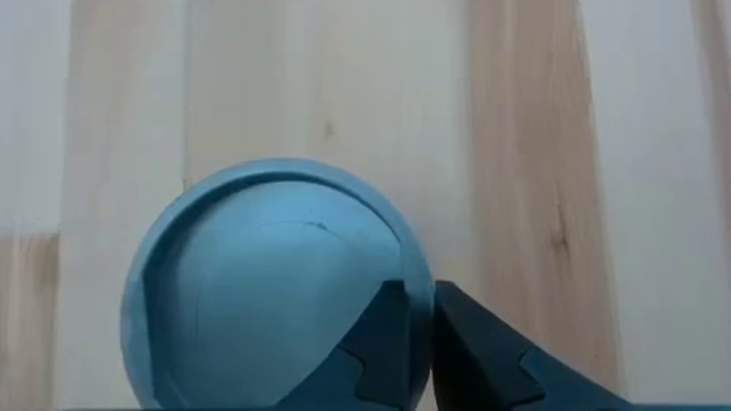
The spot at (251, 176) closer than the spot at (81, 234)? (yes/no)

yes

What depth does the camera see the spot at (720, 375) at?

13.8 cm

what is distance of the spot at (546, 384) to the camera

6.3 cm

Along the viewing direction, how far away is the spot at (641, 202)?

14.8 cm

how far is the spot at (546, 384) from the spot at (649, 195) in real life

10.7 cm

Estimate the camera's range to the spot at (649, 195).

14.8 cm

